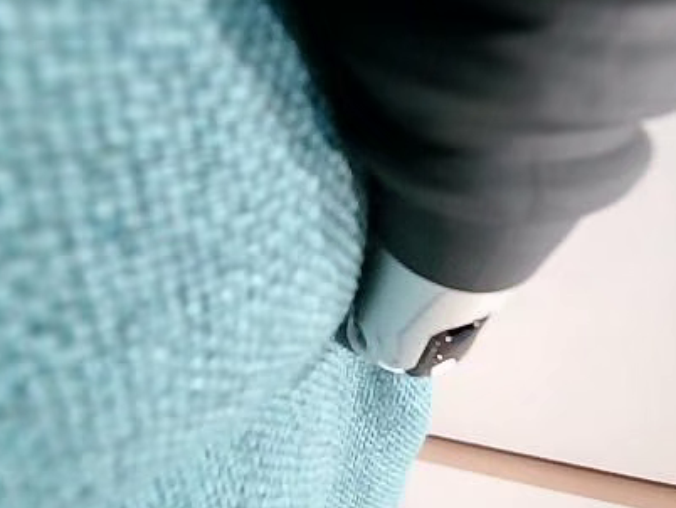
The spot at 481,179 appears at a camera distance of 2.7 inches.
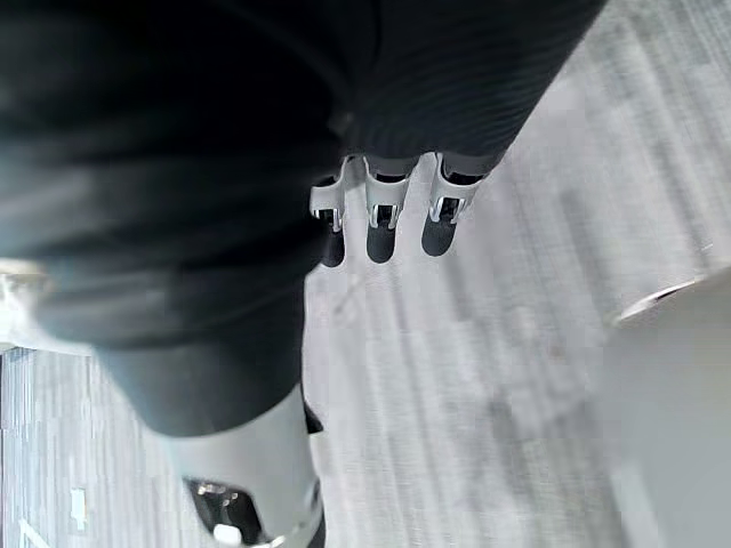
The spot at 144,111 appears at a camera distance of 1.6 inches.
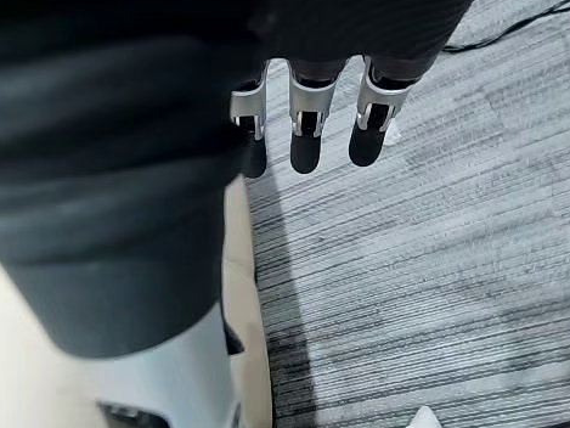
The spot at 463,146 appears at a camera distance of 22.7 inches.
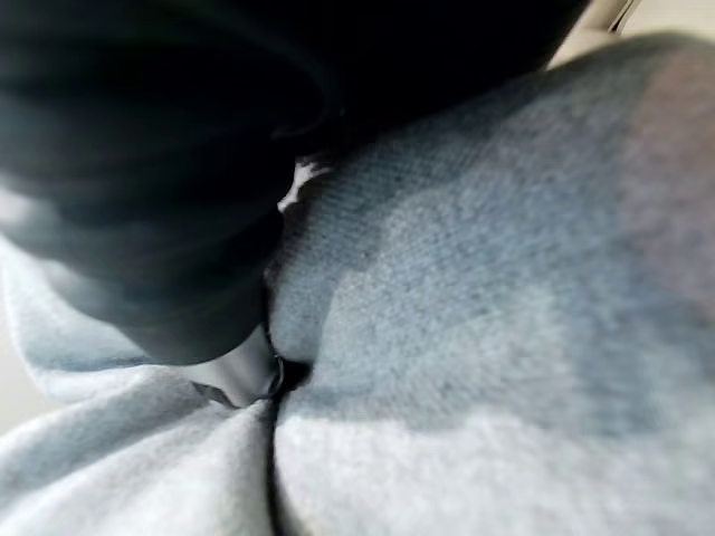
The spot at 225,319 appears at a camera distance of 2.4 inches.
